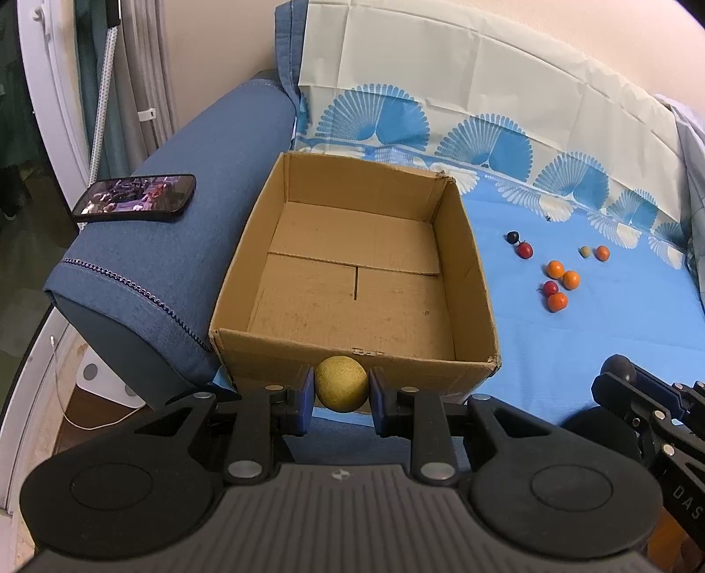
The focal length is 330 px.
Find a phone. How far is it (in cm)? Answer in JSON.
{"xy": [135, 199], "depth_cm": 31.2}
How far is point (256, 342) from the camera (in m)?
0.282
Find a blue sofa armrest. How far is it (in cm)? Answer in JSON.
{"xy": [176, 247], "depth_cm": 31.6}
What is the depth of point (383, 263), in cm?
49.4
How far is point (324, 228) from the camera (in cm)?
52.4
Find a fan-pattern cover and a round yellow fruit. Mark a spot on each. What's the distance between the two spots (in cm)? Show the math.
Fan-pattern cover: at (485, 110), depth ≈ 64.4 cm
Round yellow fruit: at (340, 382), depth ≈ 13.4 cm
Difference across the image ≈ 58.8 cm
Depth difference = 64.4 - 13.4 = 51.0 cm
Straight-line distance = √(difference across the image² + depth difference²) = √(58.8² + 51.0²) = 77.8 cm
